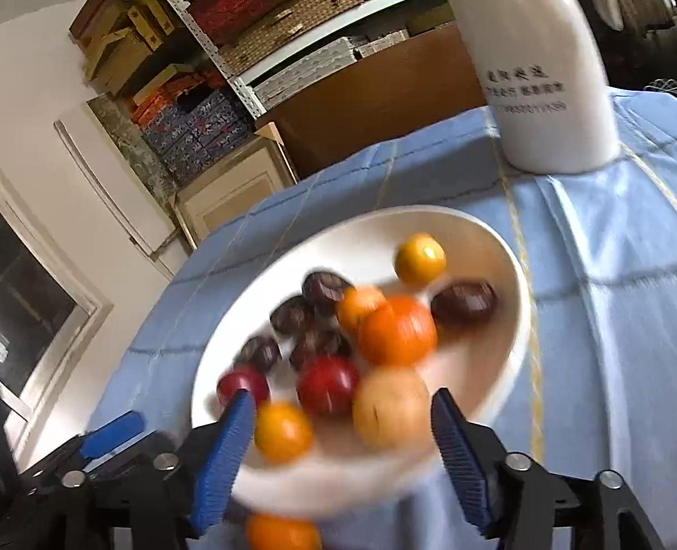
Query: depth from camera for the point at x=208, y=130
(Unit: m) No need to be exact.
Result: approximately 1.33 m
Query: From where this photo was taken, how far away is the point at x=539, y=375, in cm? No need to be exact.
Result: approximately 16 cm
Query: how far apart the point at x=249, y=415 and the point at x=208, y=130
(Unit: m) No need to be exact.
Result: approximately 1.50 m
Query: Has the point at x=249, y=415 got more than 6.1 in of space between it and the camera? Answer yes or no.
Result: no
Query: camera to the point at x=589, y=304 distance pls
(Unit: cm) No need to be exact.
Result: approximately 17 cm
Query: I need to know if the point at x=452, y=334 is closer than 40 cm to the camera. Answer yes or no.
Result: yes
